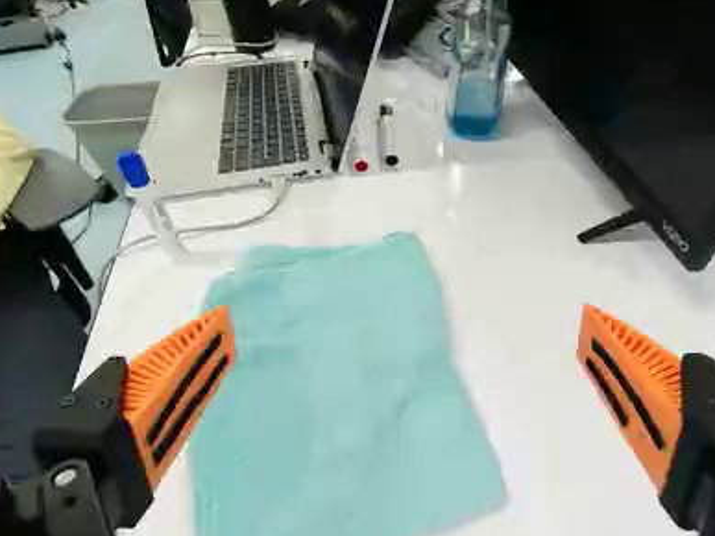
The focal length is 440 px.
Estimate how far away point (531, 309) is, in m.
0.37
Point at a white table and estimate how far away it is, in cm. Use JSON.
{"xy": [531, 231], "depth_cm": 43.8}
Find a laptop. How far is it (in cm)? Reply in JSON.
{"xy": [242, 119], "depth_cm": 56.4}
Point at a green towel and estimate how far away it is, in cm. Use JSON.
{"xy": [346, 424], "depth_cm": 29.1}
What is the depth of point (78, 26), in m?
2.87
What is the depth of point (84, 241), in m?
1.48
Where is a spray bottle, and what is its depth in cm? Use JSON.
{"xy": [479, 37], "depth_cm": 49.2}
